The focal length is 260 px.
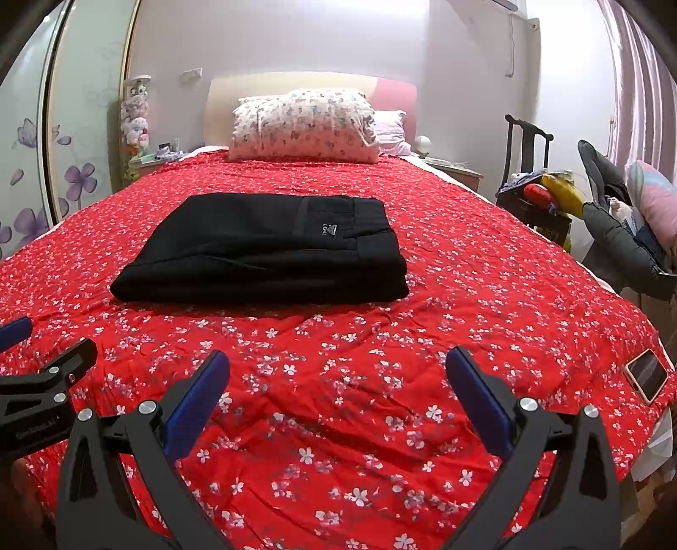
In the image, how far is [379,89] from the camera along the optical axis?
4.653 feet

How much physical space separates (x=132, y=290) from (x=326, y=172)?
2.515 ft

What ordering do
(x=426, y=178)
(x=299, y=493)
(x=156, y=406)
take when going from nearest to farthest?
(x=156, y=406) < (x=299, y=493) < (x=426, y=178)

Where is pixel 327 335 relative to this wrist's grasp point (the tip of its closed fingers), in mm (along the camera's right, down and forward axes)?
(-10, 12, 78)

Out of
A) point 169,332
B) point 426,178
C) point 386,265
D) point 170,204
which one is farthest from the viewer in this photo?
point 426,178

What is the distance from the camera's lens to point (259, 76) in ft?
4.338

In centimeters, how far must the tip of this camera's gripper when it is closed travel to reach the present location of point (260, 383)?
5.6

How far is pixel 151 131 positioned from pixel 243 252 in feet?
6.958

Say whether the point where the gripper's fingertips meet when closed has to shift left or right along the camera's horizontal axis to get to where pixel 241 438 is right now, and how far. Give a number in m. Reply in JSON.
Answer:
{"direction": "left", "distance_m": 0.055}

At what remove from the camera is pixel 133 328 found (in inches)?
7.11

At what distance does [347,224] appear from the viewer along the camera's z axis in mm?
302

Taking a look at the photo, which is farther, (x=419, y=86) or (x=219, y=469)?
(x=419, y=86)

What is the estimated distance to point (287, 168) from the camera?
2.907ft

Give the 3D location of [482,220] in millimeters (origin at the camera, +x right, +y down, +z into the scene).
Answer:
(336, -131, 538)

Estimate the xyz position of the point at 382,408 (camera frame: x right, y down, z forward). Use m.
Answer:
(0.026, 0.077, 0.137)

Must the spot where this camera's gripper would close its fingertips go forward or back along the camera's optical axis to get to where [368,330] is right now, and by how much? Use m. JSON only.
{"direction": "forward", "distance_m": 0.081}

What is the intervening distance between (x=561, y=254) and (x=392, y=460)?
58.1cm

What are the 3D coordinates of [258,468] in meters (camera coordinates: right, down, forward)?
(-0.043, 0.102, 0.105)

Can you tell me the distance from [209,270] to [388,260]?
16.5 centimetres

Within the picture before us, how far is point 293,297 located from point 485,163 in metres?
2.131

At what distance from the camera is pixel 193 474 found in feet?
0.298

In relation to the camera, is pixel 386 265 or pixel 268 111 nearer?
pixel 386 265

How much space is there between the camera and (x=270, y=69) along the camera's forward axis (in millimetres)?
1342

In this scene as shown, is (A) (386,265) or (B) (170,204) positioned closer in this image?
(A) (386,265)

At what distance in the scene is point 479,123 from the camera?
1569mm

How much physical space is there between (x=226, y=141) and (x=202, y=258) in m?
1.661

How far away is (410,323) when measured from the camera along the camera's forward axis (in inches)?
8.68
